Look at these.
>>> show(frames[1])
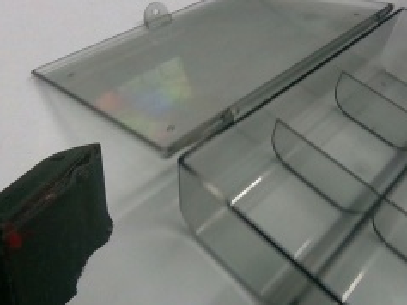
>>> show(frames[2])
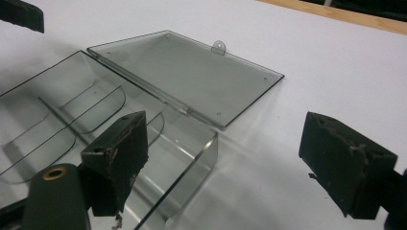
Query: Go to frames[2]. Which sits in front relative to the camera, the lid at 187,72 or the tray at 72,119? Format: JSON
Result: {"answer": "tray"}
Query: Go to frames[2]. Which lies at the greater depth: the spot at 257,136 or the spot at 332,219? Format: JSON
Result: {"answer": "spot at 257,136"}
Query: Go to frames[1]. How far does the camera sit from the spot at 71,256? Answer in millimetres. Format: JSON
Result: {"answer_mm": 79}
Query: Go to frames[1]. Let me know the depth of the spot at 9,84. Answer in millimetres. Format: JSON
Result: {"answer_mm": 220}
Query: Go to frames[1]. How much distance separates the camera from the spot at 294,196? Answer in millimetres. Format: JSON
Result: {"answer_mm": 180}
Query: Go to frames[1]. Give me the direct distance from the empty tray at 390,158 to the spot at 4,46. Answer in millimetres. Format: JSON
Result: {"answer_mm": 239}
